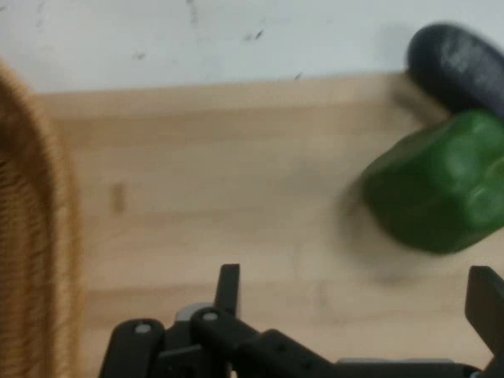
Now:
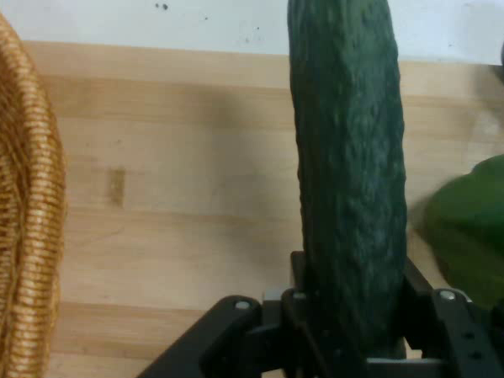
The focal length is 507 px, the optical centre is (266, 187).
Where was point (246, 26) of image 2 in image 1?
[209, 63]
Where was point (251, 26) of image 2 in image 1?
[212, 62]
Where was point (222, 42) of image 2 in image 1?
[191, 77]
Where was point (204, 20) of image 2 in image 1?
[175, 62]
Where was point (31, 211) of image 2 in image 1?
[55, 215]
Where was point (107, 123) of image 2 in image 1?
[106, 151]
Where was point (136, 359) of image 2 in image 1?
hidden
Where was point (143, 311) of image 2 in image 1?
[147, 291]
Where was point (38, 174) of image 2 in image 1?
[54, 187]
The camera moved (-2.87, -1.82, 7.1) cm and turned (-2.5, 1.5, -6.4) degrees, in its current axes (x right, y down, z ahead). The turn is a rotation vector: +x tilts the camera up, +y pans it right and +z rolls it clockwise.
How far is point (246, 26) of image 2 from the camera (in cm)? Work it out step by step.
Same point in image 1: (209, 63)
Lens distortion: small
Without the rotation = (209, 63) rotated by (2.5, -1.5, 6.4) degrees = (210, 32)
Parallax in x = 210 - 246 = -36 px
Pixels from centre = 210 - 266 = -56 px
Depth = (focal length * move right - pixels from centre * move ahead) / parallax = (507 * (-2.87) - (-56) * 7.1) / (-36) = (-1455.09 - (-397.6)) / (-36) = -1057.49 / (-36) = 29.4 cm
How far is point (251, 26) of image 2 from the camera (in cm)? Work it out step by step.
Same point in image 1: (212, 62)
Lens distortion: small
Without the rotation = (212, 62) rotated by (2.5, -1.5, 6.4) degrees = (214, 32)
Parallax in x = 214 - 251 = -37 px
Pixels from centre = 214 - 266 = -52 px
Depth = (focal length * move right - pixels from centre * move ahead) / parallax = (507 * (-2.87) - (-52) * 7.1) / (-37) = (-1455.09 - (-369.2)) / (-37) = -1085.89 / (-37) = 29.3 cm
